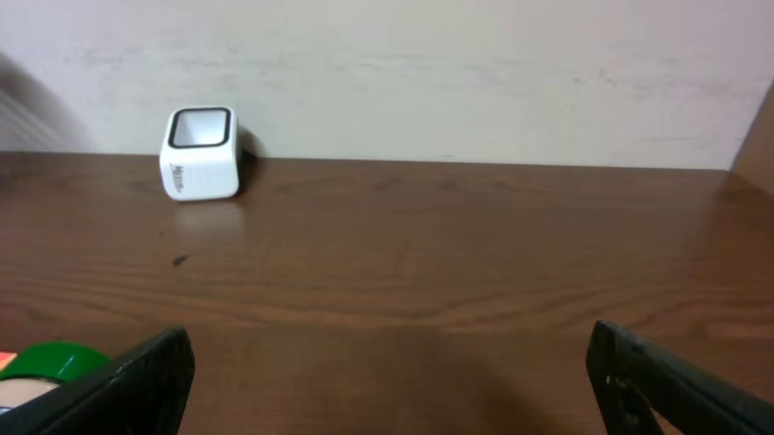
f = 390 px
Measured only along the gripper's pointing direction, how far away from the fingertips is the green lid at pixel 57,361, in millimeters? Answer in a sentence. In the gripper's forward direction, the gap from the tips to the green lid at pixel 57,361 measures 84 millimeters.
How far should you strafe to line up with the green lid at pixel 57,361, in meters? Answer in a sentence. Centering the tool tip on the green lid at pixel 57,361 calls for a sideways translation of 0.176 meters left.
